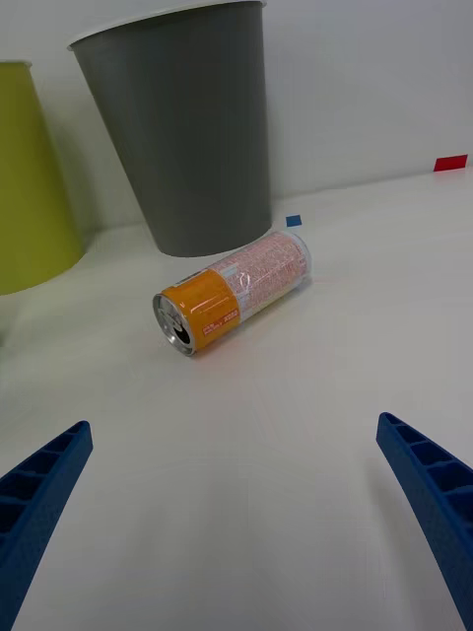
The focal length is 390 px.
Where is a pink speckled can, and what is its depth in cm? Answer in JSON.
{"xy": [235, 288], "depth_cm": 28.9}
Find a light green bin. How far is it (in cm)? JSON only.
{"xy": [32, 181], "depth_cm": 43.8}
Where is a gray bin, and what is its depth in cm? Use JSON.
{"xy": [179, 130], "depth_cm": 37.4}
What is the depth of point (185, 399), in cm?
25.8
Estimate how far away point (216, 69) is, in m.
0.350
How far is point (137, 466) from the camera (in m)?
0.219
